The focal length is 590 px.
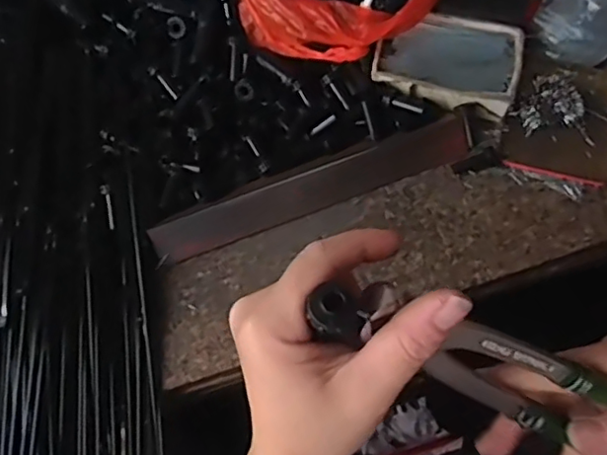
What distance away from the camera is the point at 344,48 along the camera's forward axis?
0.522m

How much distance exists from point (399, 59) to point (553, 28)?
145 mm

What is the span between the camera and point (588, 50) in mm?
536

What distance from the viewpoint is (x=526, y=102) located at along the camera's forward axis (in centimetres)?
53.2

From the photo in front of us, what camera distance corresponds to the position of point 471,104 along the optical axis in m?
0.525

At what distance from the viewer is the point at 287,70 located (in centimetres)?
53.9

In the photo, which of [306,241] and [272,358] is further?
[306,241]

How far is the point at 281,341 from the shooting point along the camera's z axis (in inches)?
9.03

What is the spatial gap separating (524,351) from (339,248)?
91 mm

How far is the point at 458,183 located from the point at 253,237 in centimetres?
18.7

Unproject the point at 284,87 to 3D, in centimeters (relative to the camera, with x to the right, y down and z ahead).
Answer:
(-1.7, -12.7, 53.6)

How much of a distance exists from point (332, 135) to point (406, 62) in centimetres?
10.1

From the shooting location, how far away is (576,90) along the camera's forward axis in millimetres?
538

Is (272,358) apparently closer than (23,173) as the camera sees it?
Yes

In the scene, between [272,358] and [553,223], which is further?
[553,223]

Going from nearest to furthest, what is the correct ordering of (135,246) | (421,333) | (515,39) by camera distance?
(421,333) → (135,246) → (515,39)

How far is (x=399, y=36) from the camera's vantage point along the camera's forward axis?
555mm

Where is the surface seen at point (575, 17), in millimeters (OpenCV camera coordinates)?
(241, -186, 518)

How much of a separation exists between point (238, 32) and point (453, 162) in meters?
0.227

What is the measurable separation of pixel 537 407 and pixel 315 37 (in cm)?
36.1

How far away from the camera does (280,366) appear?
0.756 ft

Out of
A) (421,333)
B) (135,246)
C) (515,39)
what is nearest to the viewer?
(421,333)

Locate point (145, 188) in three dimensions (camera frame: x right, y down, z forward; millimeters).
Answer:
(-134, -34, 504)
